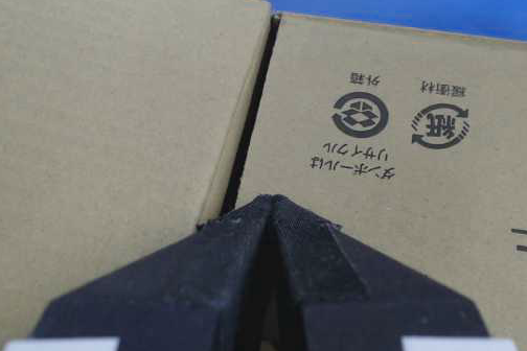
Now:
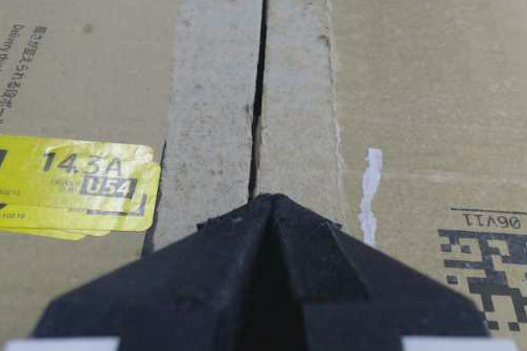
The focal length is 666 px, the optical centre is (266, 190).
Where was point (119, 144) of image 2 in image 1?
out of view
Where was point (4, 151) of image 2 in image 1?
out of view
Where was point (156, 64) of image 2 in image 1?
out of view
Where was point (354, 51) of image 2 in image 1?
out of view
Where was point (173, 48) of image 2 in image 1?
out of view
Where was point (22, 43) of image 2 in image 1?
out of view
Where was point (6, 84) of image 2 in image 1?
out of view
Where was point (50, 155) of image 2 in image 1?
out of view
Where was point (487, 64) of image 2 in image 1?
out of view
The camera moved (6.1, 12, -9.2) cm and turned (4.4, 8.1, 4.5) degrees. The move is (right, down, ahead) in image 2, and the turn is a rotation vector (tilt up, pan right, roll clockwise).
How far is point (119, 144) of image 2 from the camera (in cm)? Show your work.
In image 1: out of view, so can't triangulate
Estimated depth ≈ 17.1 cm
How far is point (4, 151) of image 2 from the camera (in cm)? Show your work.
In image 1: out of view, so can't triangulate
Estimated depth ≈ 16.9 cm
